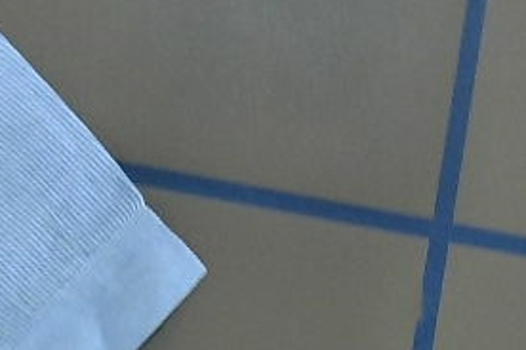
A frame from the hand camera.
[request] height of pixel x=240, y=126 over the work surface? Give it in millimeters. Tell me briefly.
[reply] Pixel x=240, y=126 is 0 millimeters above the work surface.
